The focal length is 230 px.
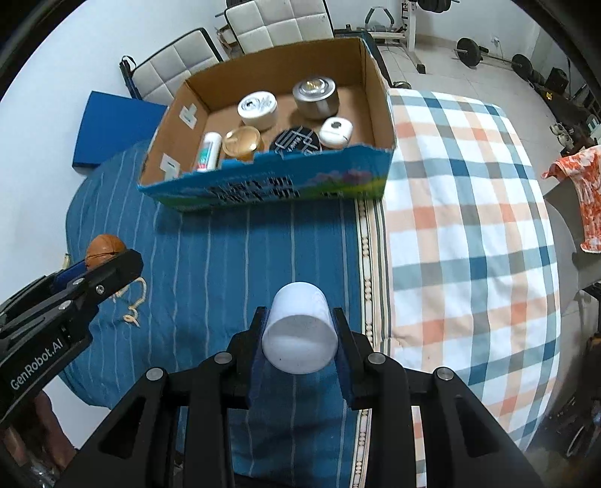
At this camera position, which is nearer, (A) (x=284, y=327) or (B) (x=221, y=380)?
(B) (x=221, y=380)

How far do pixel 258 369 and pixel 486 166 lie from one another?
1.247 ft

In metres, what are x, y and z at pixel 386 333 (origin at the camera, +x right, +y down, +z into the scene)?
(0.101, 0.091, 0.244)

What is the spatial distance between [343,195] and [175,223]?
273 mm

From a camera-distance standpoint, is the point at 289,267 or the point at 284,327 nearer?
the point at 284,327

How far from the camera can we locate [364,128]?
0.976ft

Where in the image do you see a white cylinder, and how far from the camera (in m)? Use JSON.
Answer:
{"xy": [299, 334], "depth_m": 0.093}

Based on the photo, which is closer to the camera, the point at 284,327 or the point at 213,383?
the point at 213,383

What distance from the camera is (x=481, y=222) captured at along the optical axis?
233 millimetres

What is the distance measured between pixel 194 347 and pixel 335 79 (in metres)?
0.488

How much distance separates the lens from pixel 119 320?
0.344m

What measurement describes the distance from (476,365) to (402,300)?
143 millimetres

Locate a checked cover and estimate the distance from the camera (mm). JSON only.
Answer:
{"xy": [469, 225], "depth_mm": 238}

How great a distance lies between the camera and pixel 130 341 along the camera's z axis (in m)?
0.328

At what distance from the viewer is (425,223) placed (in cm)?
25.6

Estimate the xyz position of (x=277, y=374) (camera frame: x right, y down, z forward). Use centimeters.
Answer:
(-2.7, 15.1, 26.3)

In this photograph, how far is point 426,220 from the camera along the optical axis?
25.7 centimetres

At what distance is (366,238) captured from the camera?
0.893 feet

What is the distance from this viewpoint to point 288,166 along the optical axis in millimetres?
215
